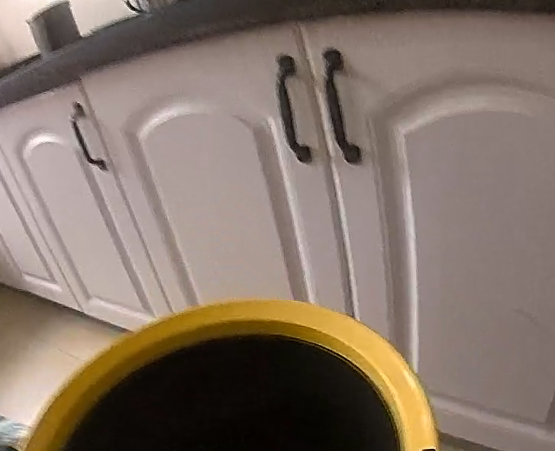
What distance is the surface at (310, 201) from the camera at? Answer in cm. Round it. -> 58 cm
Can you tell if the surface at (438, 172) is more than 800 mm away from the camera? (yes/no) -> no
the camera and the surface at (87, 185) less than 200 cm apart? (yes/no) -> yes
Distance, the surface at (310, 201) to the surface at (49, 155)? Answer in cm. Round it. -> 56 cm
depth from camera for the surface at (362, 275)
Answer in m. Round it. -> 0.60 m
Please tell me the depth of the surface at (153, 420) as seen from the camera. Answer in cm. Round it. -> 35 cm
